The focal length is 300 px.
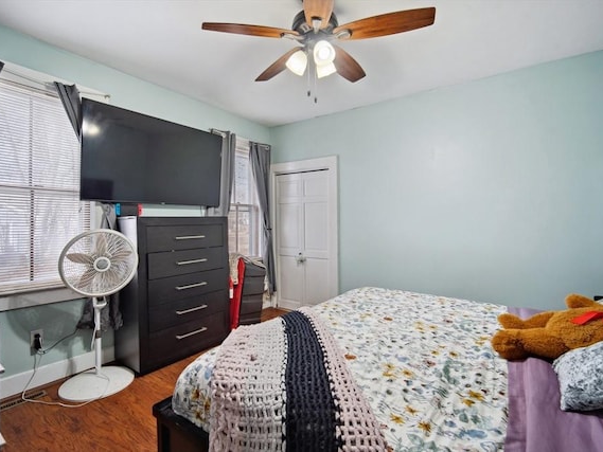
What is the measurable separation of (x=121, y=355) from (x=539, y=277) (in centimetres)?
352

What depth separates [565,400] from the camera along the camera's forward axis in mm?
899

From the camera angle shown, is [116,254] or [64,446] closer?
[64,446]

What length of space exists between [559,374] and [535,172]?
2.08 meters

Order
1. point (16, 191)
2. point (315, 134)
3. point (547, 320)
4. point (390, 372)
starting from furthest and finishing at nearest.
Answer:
point (315, 134) → point (16, 191) → point (547, 320) → point (390, 372)

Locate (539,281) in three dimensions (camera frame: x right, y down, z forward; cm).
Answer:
(197, 45, 257)

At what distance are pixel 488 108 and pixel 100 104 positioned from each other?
127 inches

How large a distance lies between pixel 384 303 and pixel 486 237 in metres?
1.34

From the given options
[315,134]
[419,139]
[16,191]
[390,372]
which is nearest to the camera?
[390,372]

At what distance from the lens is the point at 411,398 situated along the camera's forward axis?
0.99 meters

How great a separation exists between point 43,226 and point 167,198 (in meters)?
0.93

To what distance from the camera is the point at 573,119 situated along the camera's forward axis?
2.44 metres

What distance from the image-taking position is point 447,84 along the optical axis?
9.46 feet

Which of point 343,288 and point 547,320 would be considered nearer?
point 547,320

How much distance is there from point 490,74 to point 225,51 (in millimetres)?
2261

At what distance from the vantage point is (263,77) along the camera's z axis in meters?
2.20

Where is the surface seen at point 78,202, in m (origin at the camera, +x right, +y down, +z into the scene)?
(-1.75, -0.18, 2.34)

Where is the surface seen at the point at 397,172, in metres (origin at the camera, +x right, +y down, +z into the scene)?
(1.01, -0.57, 3.22)

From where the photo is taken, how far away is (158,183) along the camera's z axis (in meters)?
2.71

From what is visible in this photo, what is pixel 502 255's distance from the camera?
107 inches

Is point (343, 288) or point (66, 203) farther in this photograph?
point (343, 288)

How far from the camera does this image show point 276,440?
0.88 meters

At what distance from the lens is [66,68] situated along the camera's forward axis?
88.5 inches
